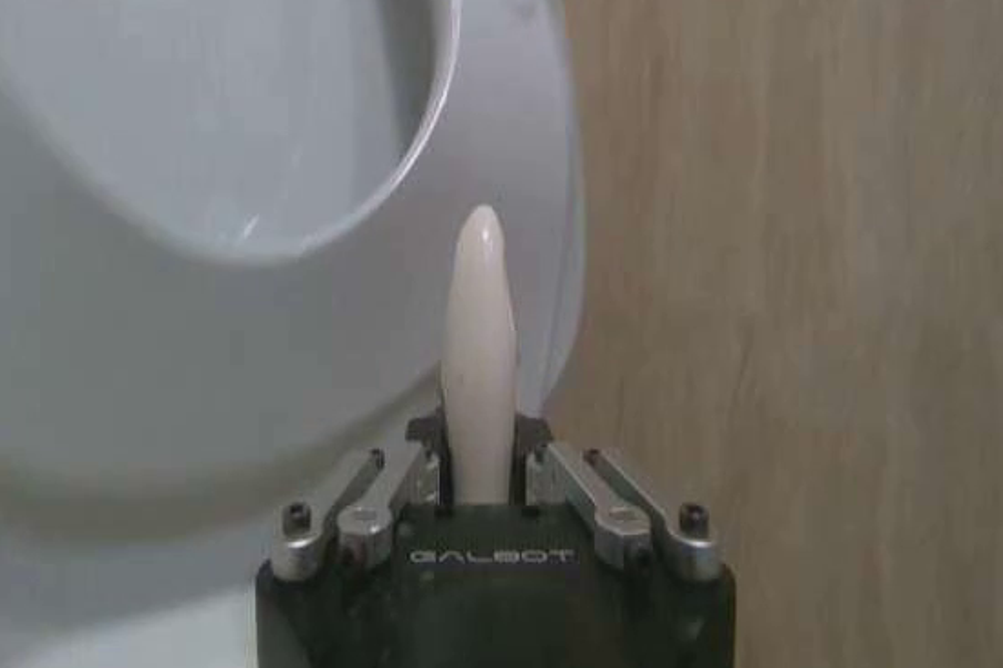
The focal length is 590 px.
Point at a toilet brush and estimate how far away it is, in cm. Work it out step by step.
Location: (478, 354)
Endpoints: (444, 355), (517, 355)
Apparent size = 517 - 444 = 73 px
Actual size ≈ 2.2 cm
Depth = focal length × actual size / apparent size = 590 × 2.2 / 73 = 17.8 cm
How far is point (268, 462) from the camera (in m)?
0.24
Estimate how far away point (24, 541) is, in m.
0.20
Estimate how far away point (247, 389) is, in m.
0.23
